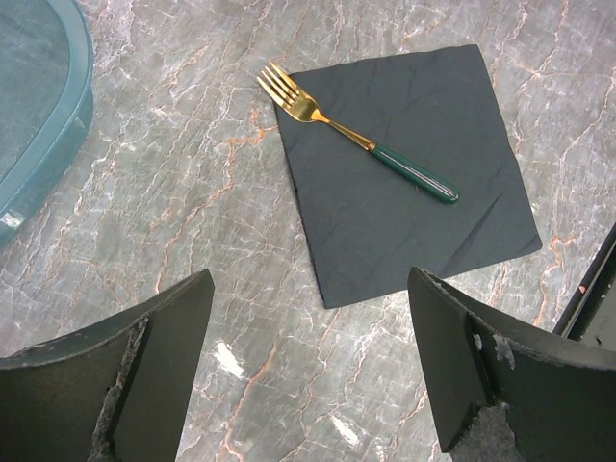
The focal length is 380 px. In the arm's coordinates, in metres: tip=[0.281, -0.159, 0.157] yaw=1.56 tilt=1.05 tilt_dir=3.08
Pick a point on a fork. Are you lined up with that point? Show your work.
Fork: at (285, 91)
Spot straight below the gripper: (293, 288)
Gap right in the image ~ -0.009 m
Gap up in the image ~ 0.161 m
Image right, in the arm's axes = (cos(yaw), sin(yaw)) = (cos(1.56), sin(1.56)) = (0.011, 1.000)
Image up, in the arm's axes = (-sin(yaw), cos(yaw)) = (-1.000, 0.011)
Move = gap right * image right + gap up * image up = -0.009 * (0.011, 1.000) + 0.161 * (-1.000, 0.011) = (-0.161, -0.007) m
New position = tip + move = (0.281, -0.159) + (-0.161, -0.007) = (0.120, -0.166) m
Distance to move = sqrt((-0.161)**2 + (-0.007)**2) = 0.161 m
Lined up (within 0.02 m)? 0.161 >= 0.02, so no
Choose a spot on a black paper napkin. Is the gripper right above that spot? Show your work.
Black paper napkin: at (426, 105)
Spot straight below the gripper: (293, 288)
Gap right in the image ~ 0.115 m
Gap up in the image ~ 0.158 m
Image right, in the arm's axes = (cos(yaw), sin(yaw)) = (cos(1.56), sin(1.56)) = (0.011, 1.000)
Image up, in the arm's axes = (-sin(yaw), cos(yaw)) = (-1.000, 0.011)
Move = gap right * image right + gap up * image up = 0.115 * (0.011, 1.000) + 0.158 * (-1.000, 0.011) = (-0.157, 0.117) m
New position = tip + move = (0.281, -0.159) + (-0.157, 0.117) = (0.124, -0.042) m
Distance to move = sqrt((-0.157)**2 + 0.117**2) = 0.196 m
Lined up (within 0.02 m)? 0.196 >= 0.02, so no
